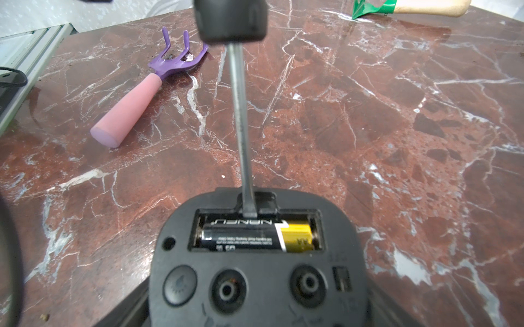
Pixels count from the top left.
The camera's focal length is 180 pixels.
**What's the end-to-end length of the pink handle seen at column 110, row 131? Use m.**
0.103 meters or so.

**Work out how far the pink handle seen at column 110, row 131 is from the camera's viewpoint. Use m.**
About 0.179 meters.

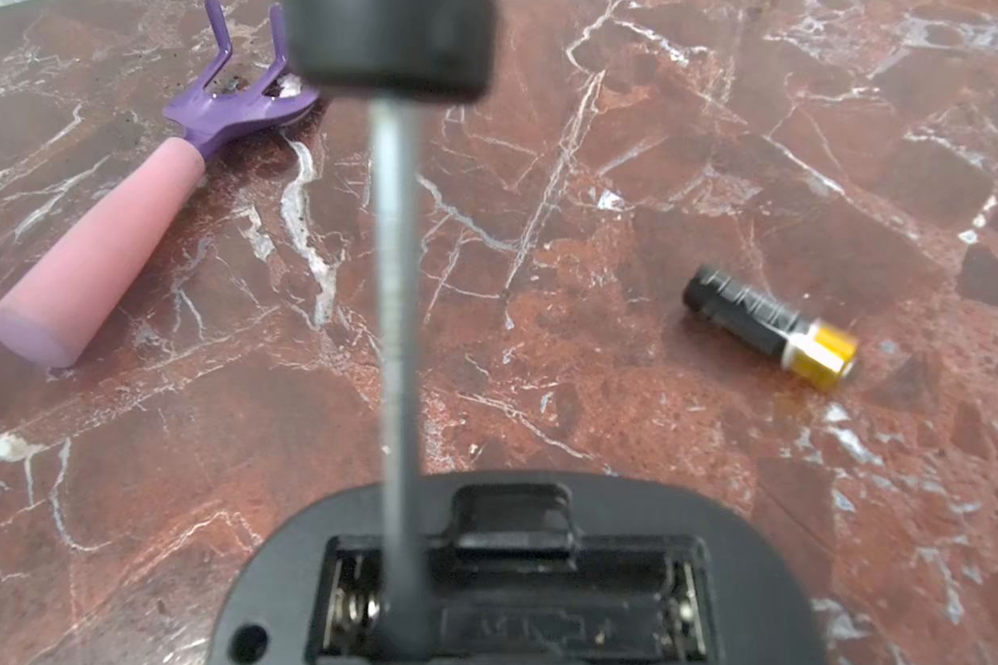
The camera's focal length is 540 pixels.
**Work out how far the pink handle seen at column 44, row 320 is from the camera's viewpoint. Use m.**
About 0.174 meters.

